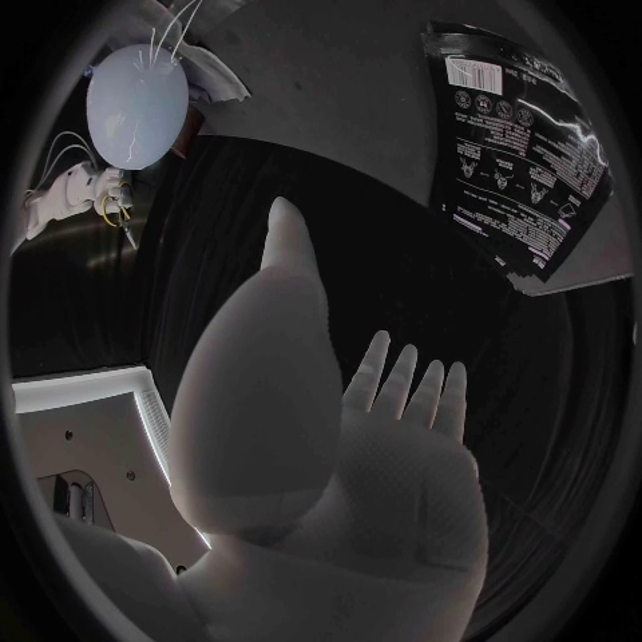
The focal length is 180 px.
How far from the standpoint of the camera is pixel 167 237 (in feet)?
3.235

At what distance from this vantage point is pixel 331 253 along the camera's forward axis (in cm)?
60.9

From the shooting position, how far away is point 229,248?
80.2cm

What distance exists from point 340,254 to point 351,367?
30.4 cm

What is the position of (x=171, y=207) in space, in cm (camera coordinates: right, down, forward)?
(-108.6, -65.5, 93.3)

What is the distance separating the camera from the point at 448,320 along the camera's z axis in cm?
47.1

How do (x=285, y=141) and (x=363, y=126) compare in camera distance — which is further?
(x=285, y=141)

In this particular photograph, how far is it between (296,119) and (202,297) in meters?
0.931

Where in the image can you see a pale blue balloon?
(137, 103)

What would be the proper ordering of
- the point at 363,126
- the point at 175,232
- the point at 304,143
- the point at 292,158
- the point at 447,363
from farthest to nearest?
the point at 175,232 → the point at 292,158 → the point at 447,363 → the point at 304,143 → the point at 363,126

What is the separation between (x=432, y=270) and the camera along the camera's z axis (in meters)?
0.486

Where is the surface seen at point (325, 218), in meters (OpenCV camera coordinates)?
(0.008, -0.300, 0.616)

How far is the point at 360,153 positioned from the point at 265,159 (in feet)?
2.471

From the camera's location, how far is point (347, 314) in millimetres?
591

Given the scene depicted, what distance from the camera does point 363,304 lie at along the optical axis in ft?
1.870

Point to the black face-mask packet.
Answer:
(523, 146)

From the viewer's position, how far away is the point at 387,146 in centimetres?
17.7

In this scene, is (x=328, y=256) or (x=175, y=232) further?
(x=175, y=232)

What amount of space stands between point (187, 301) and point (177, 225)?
510 millimetres
